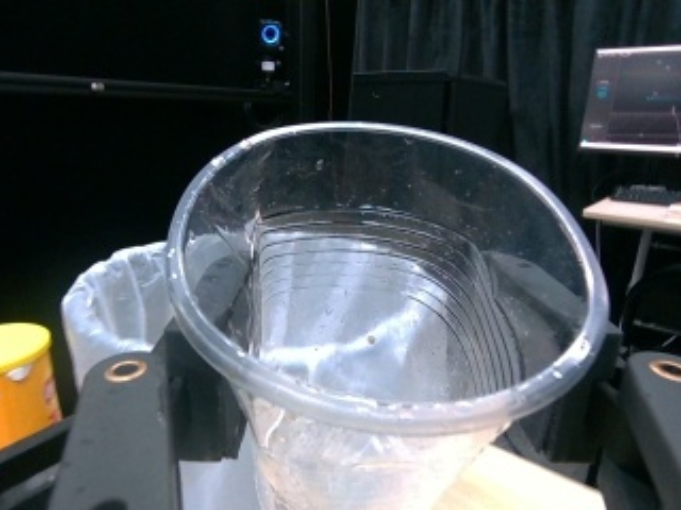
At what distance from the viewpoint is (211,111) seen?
4.568ft

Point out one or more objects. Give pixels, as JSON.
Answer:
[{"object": "clear plastic cup", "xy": [377, 309]}]

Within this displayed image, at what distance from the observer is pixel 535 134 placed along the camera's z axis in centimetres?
211.1

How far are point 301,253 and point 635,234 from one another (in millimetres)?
2035

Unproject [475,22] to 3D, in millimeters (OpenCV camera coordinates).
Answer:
(616, -1067, 2123)

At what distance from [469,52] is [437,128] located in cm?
70.8

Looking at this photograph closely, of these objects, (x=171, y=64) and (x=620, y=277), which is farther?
(x=620, y=277)

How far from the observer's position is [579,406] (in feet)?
0.261

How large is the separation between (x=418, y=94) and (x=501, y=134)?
2.008 feet

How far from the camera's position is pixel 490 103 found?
1965 mm

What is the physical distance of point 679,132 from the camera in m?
1.589

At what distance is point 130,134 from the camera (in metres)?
1.194

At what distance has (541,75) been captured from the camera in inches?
80.13

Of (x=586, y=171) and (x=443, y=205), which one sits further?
(x=586, y=171)

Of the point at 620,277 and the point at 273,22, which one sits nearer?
the point at 273,22

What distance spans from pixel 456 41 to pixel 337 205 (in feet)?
7.619

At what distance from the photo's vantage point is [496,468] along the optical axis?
524 millimetres

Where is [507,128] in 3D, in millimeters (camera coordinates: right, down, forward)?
(773, -588, 2166)
